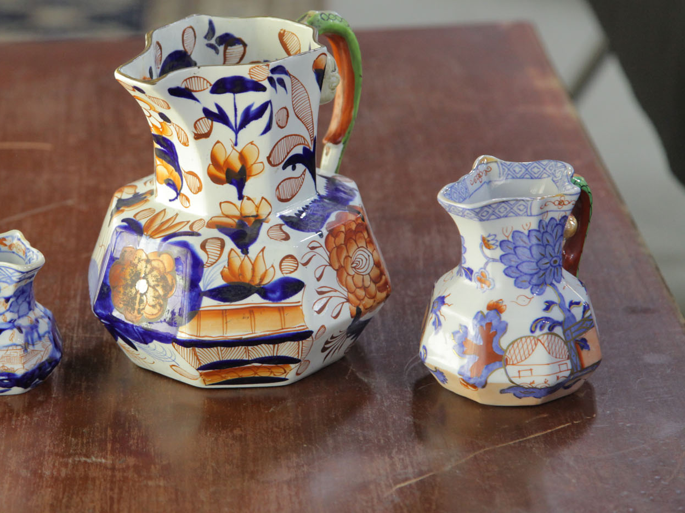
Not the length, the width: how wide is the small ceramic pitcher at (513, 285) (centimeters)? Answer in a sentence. To fit around the small ceramic pitcher at (513, 285), the fingers should spread 8.2 cm.
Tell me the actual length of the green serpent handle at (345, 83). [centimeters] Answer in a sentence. The estimate for the length of the green serpent handle at (345, 83) is 9.4 cm.
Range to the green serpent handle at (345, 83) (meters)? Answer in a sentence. The distance from the camera to the green serpent handle at (345, 83) is 0.986 m.
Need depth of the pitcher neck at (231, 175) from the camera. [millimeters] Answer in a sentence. The camera sees the pitcher neck at (231, 175) at a depth of 916 mm.
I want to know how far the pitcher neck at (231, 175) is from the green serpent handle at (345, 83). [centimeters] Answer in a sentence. The direct distance between the pitcher neck at (231, 175) and the green serpent handle at (345, 83) works out to 11.4 cm.
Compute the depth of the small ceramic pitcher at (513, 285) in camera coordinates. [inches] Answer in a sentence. The distance between the lens and the small ceramic pitcher at (513, 285) is 35.6 in.
